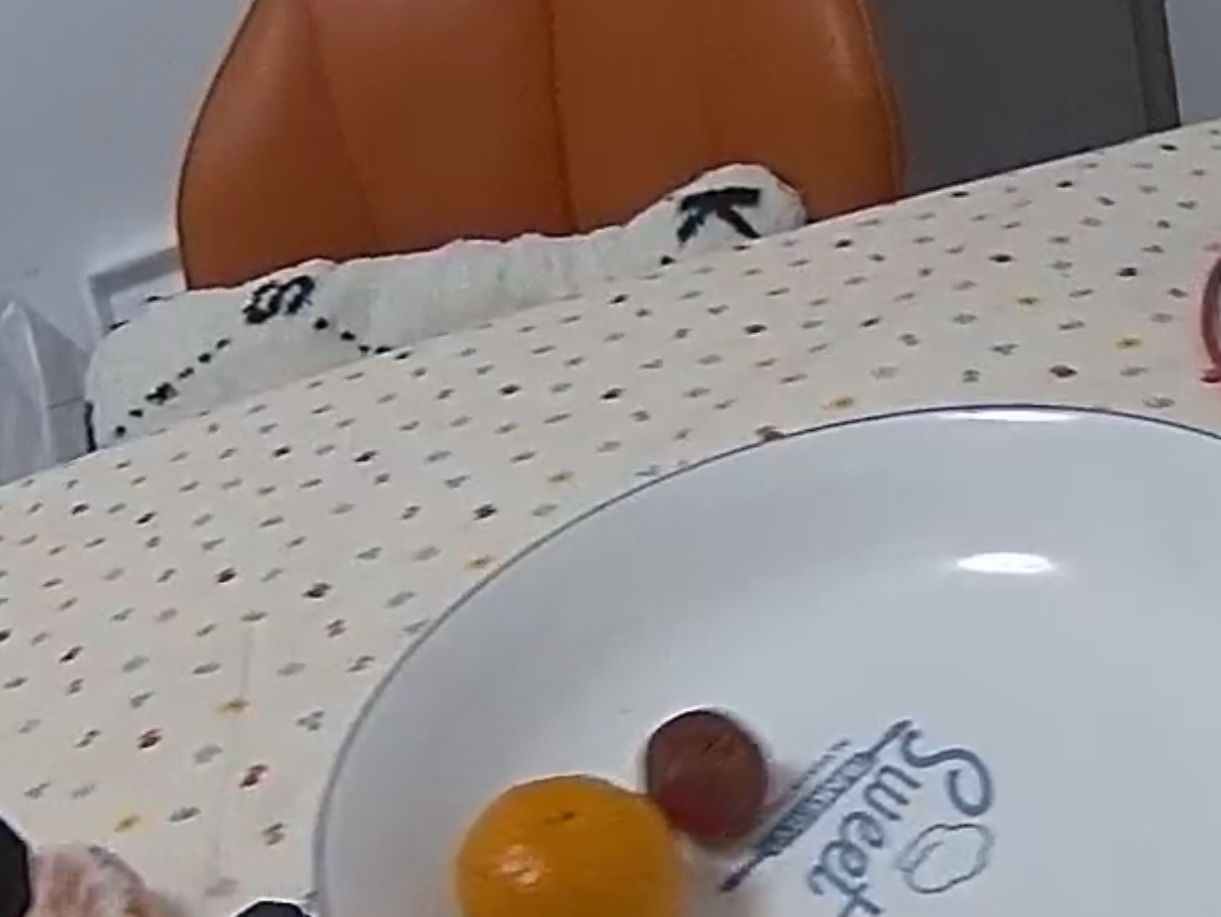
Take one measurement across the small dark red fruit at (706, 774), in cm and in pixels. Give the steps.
Real size ≈ 2.8 cm
Opposite edges: (657, 726), (759, 827)
Size in the image = √((759 − 657)² + (827 − 726)²) = 144 px
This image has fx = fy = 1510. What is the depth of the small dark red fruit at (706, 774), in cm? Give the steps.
Distance from the camera = focal length × real size / size in the image = 1510 × 2.8 / 144 = 29.4 cm
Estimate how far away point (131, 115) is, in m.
1.642
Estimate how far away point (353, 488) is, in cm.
48.9
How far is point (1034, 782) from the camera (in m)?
0.290
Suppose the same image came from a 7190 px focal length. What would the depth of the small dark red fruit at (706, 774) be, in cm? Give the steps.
Distance from the camera = focal length × real size / size in the image = 7190 × 2.8 / 144 = 139.8 cm
